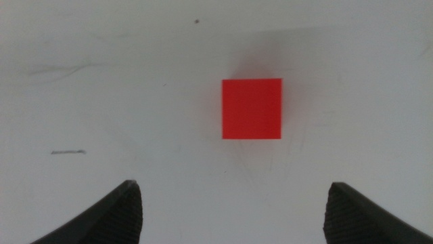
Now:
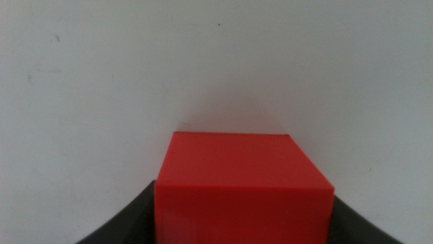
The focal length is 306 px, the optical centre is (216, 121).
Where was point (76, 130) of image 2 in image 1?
[6, 15]
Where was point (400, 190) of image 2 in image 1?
[143, 23]
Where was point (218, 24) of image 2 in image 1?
out of view
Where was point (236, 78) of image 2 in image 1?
out of view
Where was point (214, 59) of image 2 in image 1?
out of view
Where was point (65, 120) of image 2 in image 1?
[2, 11]
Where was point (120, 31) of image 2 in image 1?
out of view
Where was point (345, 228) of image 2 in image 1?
on the gripper
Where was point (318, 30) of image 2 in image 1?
out of view
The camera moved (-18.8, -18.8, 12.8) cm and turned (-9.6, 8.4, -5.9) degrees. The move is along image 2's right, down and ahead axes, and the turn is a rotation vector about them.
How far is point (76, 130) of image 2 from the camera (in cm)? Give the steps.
Same point in image 1: (6, 15)
Lens distortion: small
Corrected for the turn = (6, 15) rotated by (9.6, -8.4, 5.9) degrees = (-74, -95)
Disparity in y = -95 - 130 = -225 px
Pixels from centre = -95 - 121 = -216 px
Depth = (focal length × move down - pixels from centre × move ahead) / disparity = (306 × (-18.8) - (-216) × 12.8) / (-225) = (-5752.8 - (-2764.8)) / (-225) = -2988 / (-225) = 13.3 cm
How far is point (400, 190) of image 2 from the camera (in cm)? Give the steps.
Same point in image 1: (143, 23)
Lens distortion: small
Corrected for the turn = (143, 23) rotated by (9.6, -8.4, 5.9) degrees = (101, -54)
Disparity in x = 101 - 400 = -299 px
Pixels from centre = 101 - 216 = -115 px
Depth = (focal length × move right - pixels from centre × move ahead) / disparity = (306 × (-18.8) - (-115) × 12.8) / (-299) = (-5752.8 - (-1472)) / (-299) = -4280.8 / (-299) = 14.3 cm
